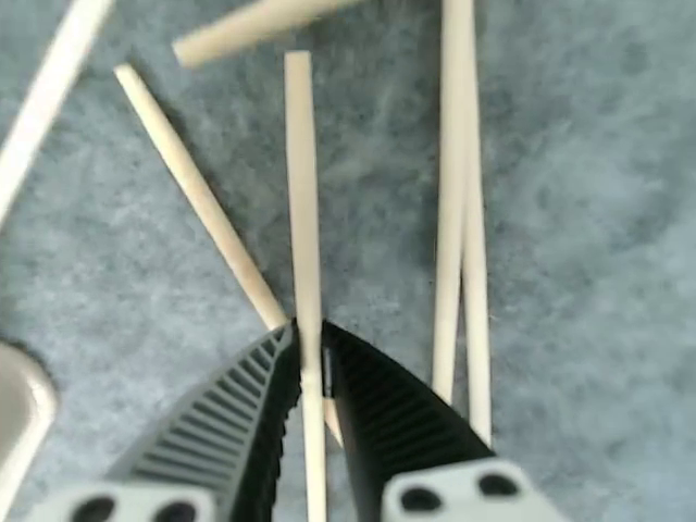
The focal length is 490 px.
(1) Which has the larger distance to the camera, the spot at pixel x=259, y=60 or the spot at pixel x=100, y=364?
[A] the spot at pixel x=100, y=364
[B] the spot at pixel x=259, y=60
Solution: [A] the spot at pixel x=100, y=364
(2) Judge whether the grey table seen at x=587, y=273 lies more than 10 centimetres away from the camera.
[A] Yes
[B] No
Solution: [A] Yes
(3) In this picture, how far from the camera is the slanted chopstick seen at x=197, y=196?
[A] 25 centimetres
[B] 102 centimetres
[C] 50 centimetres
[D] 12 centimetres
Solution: [D] 12 centimetres
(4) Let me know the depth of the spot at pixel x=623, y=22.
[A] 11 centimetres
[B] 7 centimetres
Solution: [A] 11 centimetres
